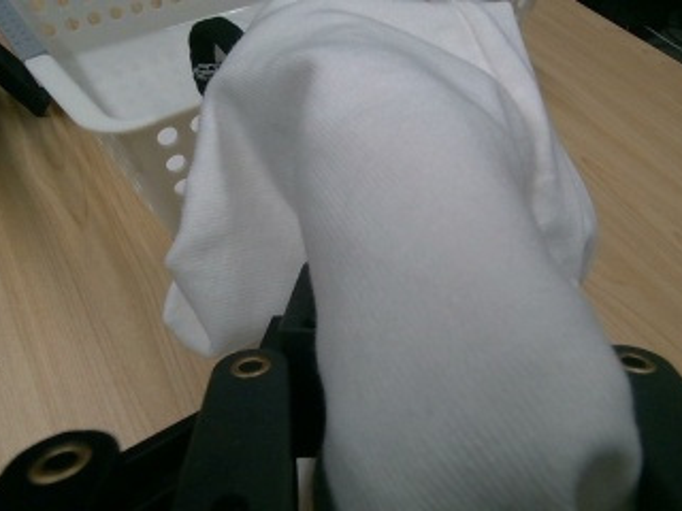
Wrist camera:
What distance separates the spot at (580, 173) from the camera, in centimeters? Looks like 29.9 cm.
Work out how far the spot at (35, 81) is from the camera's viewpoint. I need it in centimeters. Depth: 28.9 cm.
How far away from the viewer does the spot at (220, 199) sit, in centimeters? 10.5 cm, roughly.
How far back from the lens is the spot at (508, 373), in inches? Roughly 2.2 in.
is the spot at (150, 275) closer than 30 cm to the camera Yes
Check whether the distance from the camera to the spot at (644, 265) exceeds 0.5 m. No
